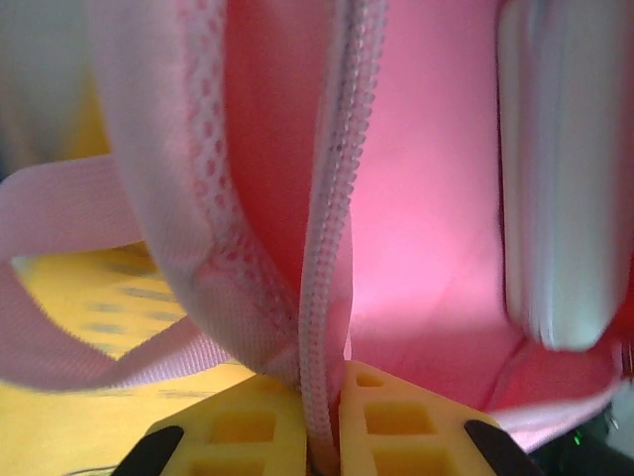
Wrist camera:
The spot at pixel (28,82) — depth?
~0.107m
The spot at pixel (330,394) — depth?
~0.070m
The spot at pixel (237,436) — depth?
~0.070m
